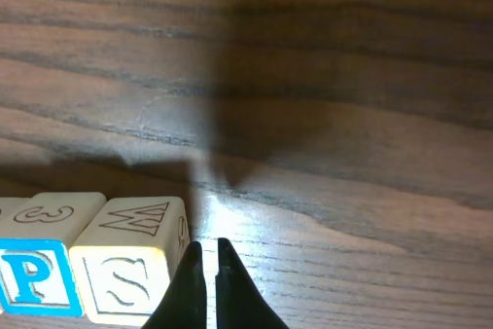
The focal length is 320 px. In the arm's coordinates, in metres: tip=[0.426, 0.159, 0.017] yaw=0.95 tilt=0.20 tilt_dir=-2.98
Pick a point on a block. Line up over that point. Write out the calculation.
Block: at (127, 250)
Where the gripper would land: (210, 226)
Gap right in the image ≈ -0.020 m
Gap up in the image ≈ 0.008 m (as if seen from straight overhead; perspective puts the point's pixel below the landing spot)
Image right, in the arm's axes = (cos(yaw), sin(yaw)) = (cos(0.95), sin(0.95)) = (0.582, 0.813)
Image up, in the arm's axes = (-sin(yaw), cos(yaw)) = (-0.813, 0.582)
Move = gap right · image right + gap up · image up = -0.020 · (0.582, 0.813) + 0.008 · (-0.813, 0.582) = (-0.018, -0.012) m
Goal = tip + move = (0.426, 0.159) + (-0.018, -0.012) = (0.408, 0.147) m
Length of the move = √((-0.018)² + (-0.012)²) = 0.022 m
Lined up before moving (within 0.02 m)? 0.022 ≥ 0.02, so no
